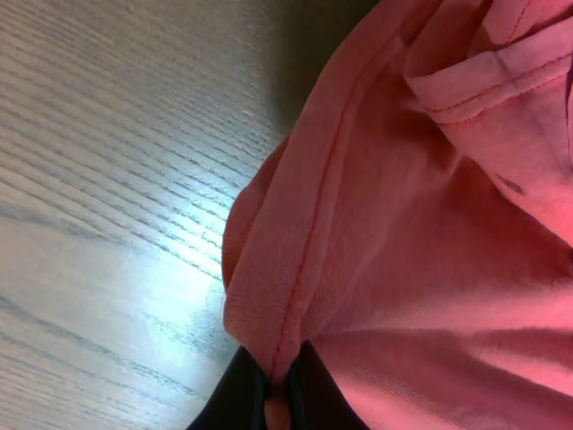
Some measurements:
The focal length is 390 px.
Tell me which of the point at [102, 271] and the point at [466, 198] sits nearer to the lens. The point at [466, 198]
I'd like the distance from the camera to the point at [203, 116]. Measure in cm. Approx. 17.4 cm
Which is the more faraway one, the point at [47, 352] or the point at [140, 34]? The point at [47, 352]
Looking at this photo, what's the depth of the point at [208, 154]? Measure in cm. Approx. 17.9 cm
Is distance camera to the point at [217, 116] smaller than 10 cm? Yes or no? No
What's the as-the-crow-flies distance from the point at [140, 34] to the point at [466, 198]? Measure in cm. Approx. 15.7 cm
